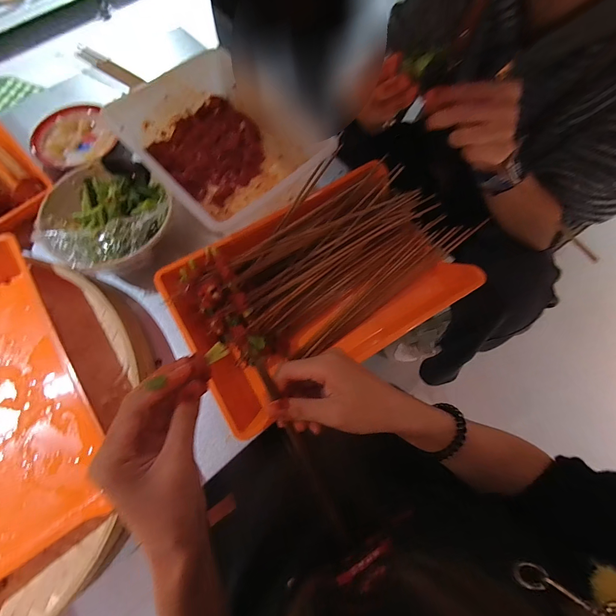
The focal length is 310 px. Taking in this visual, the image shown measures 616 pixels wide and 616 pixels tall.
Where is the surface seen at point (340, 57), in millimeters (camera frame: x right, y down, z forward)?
(79, -602, 751)

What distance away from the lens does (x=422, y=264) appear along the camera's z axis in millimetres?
478

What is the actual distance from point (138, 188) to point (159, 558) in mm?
483

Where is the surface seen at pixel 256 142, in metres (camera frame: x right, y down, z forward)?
(-0.092, -0.300, 0.565)

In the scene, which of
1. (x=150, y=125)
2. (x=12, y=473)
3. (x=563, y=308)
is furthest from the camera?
(x=563, y=308)

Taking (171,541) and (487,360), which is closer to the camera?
(171,541)

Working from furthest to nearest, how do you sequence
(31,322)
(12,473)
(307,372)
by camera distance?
(31,322) → (12,473) → (307,372)

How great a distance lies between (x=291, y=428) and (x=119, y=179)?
455 millimetres

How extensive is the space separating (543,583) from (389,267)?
0.363 meters

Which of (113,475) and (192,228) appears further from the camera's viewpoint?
(192,228)

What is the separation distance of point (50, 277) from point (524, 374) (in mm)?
1583

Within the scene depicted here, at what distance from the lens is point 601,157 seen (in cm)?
39.8

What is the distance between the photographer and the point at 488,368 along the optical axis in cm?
138.7

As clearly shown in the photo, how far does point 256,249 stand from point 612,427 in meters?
1.537

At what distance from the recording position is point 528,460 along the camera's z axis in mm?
332

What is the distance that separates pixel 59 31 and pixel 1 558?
7.106ft

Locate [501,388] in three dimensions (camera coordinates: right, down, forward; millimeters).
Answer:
(847, 354, 1366)

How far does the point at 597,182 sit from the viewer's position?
0.413 metres

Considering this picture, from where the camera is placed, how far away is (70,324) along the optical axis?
1.475 feet

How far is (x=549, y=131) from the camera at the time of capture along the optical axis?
420 millimetres

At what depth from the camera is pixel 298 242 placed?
0.437 m

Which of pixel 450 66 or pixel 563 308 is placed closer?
pixel 450 66

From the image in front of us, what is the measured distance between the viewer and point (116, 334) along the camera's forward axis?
1.385ft
